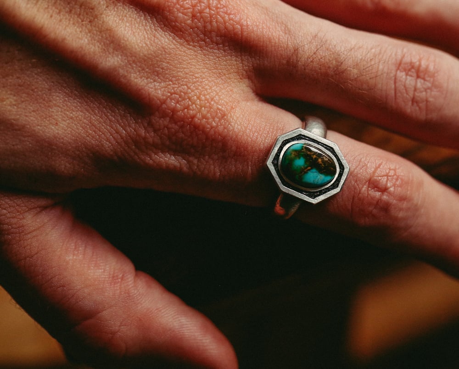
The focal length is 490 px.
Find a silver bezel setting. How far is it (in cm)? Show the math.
Location: (317, 145)
Edge pixels: (273, 146), (341, 186)
Size in pixels = sqrt((341 - 273)**2 + (186 - 146)**2) = 79 px
True size ~ 1.7 cm
Distance from the camera = focal length * true size / size in pixels = 490 * 1.7 / 79 = 10.5 cm
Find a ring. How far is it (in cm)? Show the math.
Location: (305, 167)
Edge pixels: (287, 218), (320, 119)
Size in pixels = sqrt((320 - 287)**2 + (218 - 119)**2) = 104 px
True size ~ 2.2 cm
Distance from the camera = focal length * true size / size in pixels = 490 * 2.2 / 104 = 10.4 cm
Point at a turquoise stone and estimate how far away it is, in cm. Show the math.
Location: (307, 166)
Edge pixels: (282, 157), (334, 176)
Size in pixels = sqrt((334 - 282)**2 + (176 - 157)**2) = 55 px
True size ~ 1.2 cm
Distance from the camera = focal length * true size / size in pixels = 490 * 1.2 / 55 = 10.7 cm
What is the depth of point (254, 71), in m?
0.112
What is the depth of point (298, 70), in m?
0.111
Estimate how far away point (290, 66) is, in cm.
11.1
